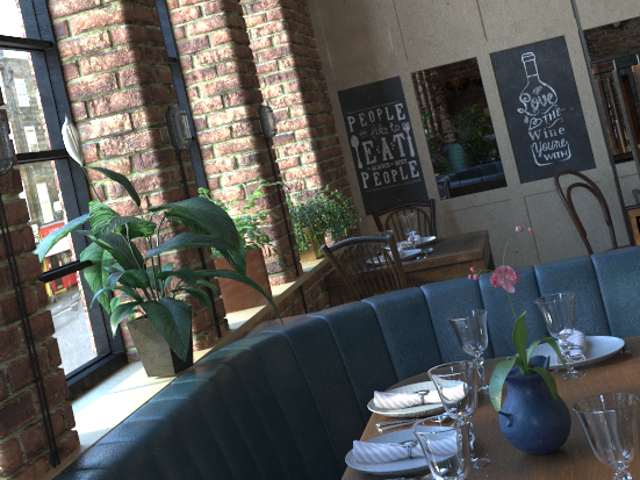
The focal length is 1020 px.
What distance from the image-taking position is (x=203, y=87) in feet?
14.0

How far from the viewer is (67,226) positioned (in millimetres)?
2688

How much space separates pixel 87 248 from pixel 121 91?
0.49 m

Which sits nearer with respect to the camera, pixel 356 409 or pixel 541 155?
pixel 356 409

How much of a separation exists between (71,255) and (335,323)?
33.4 inches

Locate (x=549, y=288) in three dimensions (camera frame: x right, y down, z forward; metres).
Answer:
(0.69, 0.14, 3.27)

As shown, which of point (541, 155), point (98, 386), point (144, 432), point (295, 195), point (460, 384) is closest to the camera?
point (460, 384)

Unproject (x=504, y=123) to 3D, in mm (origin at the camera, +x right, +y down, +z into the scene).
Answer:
(1045, -671, 6025)

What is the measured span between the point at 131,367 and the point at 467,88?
3527 millimetres

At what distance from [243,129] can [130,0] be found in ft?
4.03

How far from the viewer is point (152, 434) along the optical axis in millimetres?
2233

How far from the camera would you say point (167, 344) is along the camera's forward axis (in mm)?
2751

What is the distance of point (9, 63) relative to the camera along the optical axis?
9.31ft

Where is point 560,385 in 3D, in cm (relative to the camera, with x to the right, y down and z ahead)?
(56, 34, 256)

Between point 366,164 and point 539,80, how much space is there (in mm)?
1086

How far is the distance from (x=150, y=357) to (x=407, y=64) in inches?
145

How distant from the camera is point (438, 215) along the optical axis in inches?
243

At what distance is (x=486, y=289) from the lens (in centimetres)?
331

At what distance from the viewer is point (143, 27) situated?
3.15 metres

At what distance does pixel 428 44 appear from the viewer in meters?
6.05

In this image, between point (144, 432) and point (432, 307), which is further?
point (432, 307)

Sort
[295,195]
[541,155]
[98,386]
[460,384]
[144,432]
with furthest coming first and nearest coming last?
[541,155]
[295,195]
[98,386]
[144,432]
[460,384]
